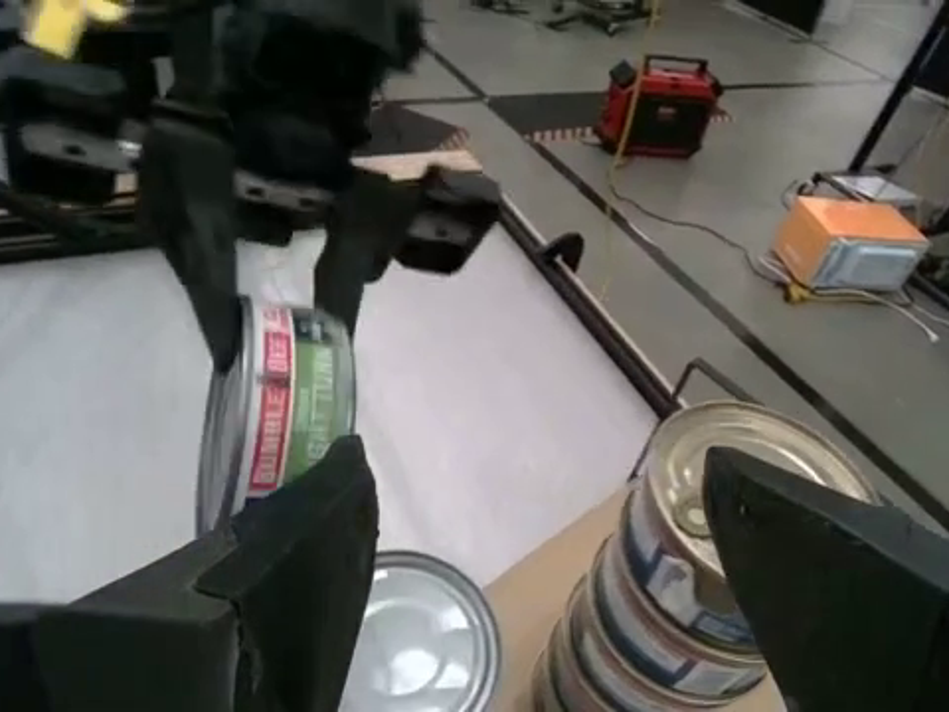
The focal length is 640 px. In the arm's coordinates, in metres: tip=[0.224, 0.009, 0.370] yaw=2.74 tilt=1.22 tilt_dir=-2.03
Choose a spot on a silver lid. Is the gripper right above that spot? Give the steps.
Silver lid: pixel (428, 651)
Where the gripper would land: below the picture
Error right in the picture ≈ -0.012 m
Error up in the picture ≈ 0.048 m
Picture right, in the arm's axes = (cos(yaw), sin(yaw)) = (cos(2.74), sin(2.74)) = (-0.920, 0.391)
Picture up, in the arm's axes = (-sin(yaw), cos(yaw)) = (-0.391, -0.920)
Move = error right × picture right + error up × picture up = -0.012 × (-0.920, 0.391) + 0.048 × (-0.391, -0.920) = (-0.008, -0.049) m
New position = tip + move = (0.224, 0.009) + (-0.008, -0.049) = (0.216, -0.040) m
Distance to move = √((-0.008)² + (-0.049)²) = 0.050 m
Lined up (within 0.02 m)? 0.050 ≥ 0.02, so no
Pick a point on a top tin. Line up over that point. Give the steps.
Top tin: pixel (722, 424)
Where the gripper would land: below the picture
Error right in the picture ≈ 0.093 m
Error up in the picture ≈ 0.103 m
Picture right, in the arm's axes = (cos(yaw), sin(yaw)) = (cos(2.74), sin(2.74)) = (-0.920, 0.391)
Picture up, in the arm's axes = (-sin(yaw), cos(yaw)) = (-0.391, -0.920)
Move = error right × picture right + error up × picture up = 0.093 × (-0.920, 0.391) + 0.103 × (-0.391, -0.920) = (-0.126, -0.058) m
New position = tip + move = (0.224, 0.009) + (-0.126, -0.058) = (0.098, -0.049) m
Distance to move = √((-0.126)² + (-0.058)²) = 0.139 m
Already lined up (within 0.02 m)? 0.139 ≥ 0.02, so no
